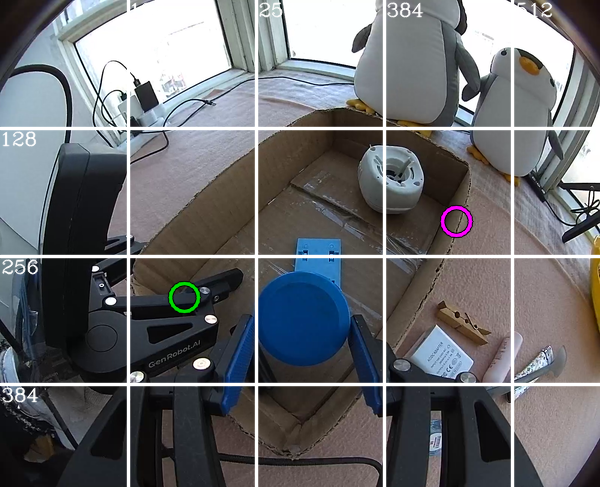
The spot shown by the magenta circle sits 13.7 cm from the camera.
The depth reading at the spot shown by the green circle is 12.6 cm.
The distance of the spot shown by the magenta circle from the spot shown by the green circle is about 18.8 cm.
